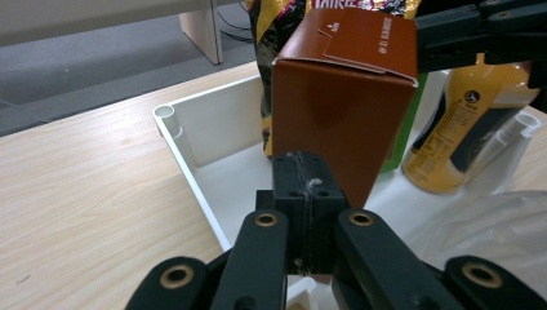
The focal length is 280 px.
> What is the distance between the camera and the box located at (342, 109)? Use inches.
About 4.0 inches.
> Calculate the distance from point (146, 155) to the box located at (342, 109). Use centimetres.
They're about 27.3 centimetres apart.
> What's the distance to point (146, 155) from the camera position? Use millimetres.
Somewhere near 316 millimetres.
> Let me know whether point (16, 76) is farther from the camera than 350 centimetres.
no
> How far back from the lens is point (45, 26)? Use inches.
I'd say 46.1 inches.
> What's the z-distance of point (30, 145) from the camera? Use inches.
12.8 inches or so.
